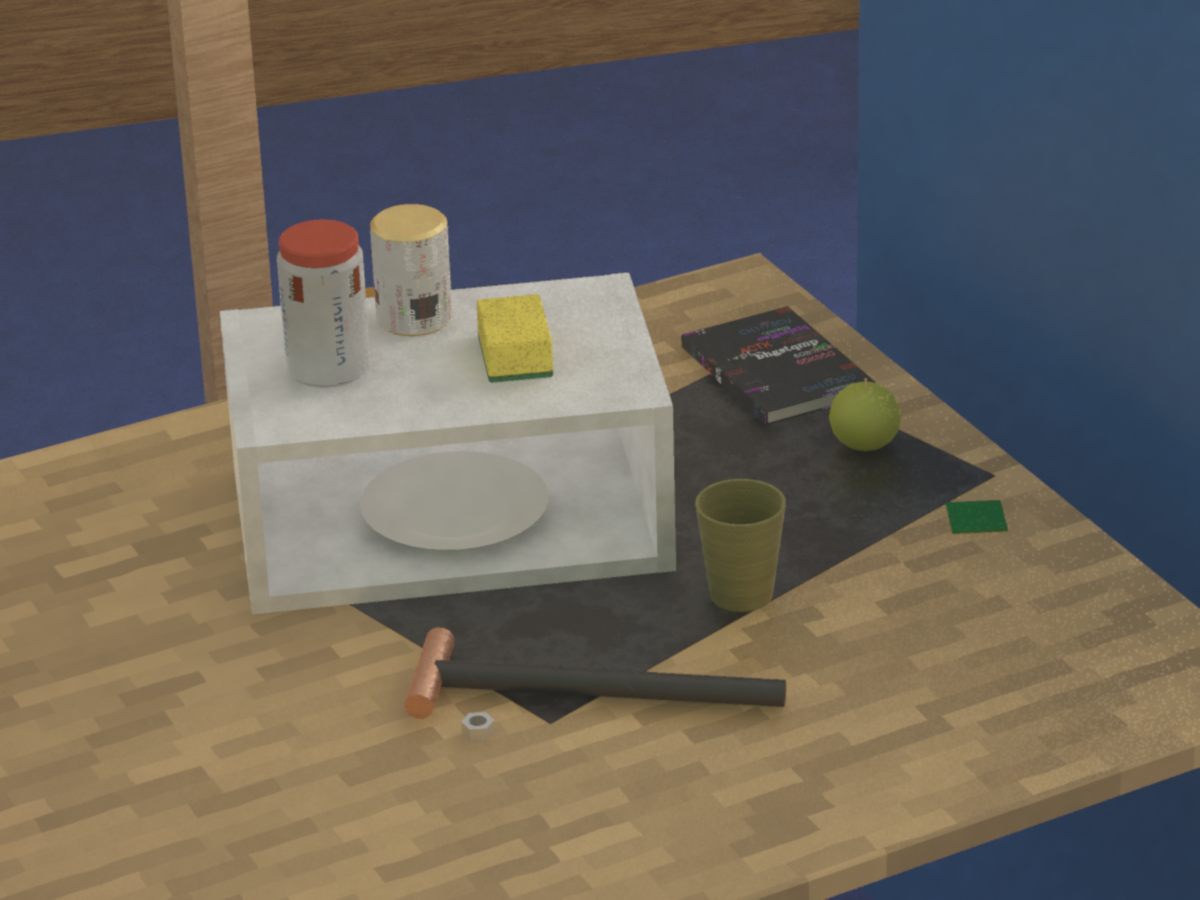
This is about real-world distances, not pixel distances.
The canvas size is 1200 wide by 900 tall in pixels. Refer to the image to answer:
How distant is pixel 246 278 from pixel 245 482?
156.1 centimetres

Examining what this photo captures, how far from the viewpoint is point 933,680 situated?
3392mm

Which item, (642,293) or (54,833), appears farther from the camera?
(642,293)

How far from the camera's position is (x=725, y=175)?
6.355m

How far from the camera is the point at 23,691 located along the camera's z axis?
341.8 centimetres

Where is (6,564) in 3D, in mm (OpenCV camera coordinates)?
(-578, 111, 3608)

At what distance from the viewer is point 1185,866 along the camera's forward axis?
3.901 m

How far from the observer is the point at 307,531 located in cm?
360.9

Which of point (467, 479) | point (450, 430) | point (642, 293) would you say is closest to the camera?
point (450, 430)

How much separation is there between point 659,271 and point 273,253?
647 millimetres

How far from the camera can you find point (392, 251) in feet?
11.649

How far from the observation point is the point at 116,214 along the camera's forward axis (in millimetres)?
6293

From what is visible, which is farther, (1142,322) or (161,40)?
(161,40)

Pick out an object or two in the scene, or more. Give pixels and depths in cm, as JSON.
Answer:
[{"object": "jar", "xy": [323, 303], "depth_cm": 346.5}, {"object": "tile", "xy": [976, 516], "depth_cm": 362.8}]

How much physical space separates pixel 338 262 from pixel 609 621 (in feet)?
1.385

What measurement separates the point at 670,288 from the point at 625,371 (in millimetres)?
542

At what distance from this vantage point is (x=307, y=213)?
627.6 cm

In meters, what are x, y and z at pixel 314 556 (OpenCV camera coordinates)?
(-0.275, 0.103, 3.569)
